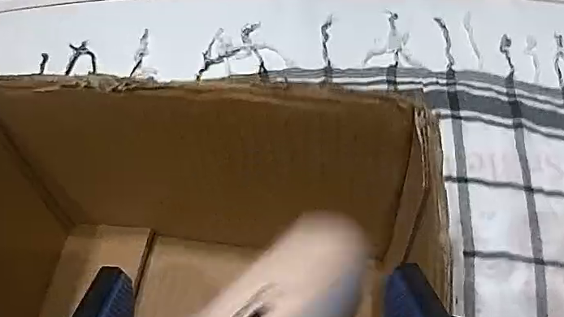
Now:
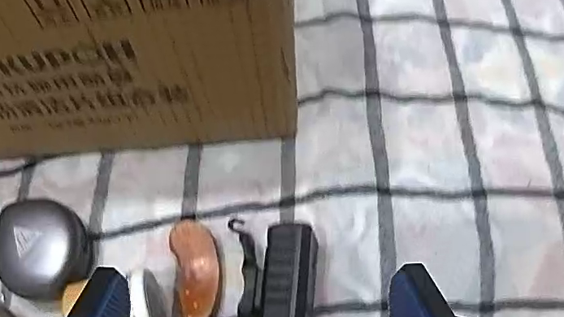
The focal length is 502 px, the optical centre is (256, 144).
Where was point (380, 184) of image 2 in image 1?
out of view
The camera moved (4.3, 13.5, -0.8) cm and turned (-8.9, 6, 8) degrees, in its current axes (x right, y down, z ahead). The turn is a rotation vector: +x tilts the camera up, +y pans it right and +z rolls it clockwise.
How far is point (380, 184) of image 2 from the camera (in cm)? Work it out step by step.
Match in image 1: out of view, so can't triangulate
Depth by eye ≈ 24.8 cm
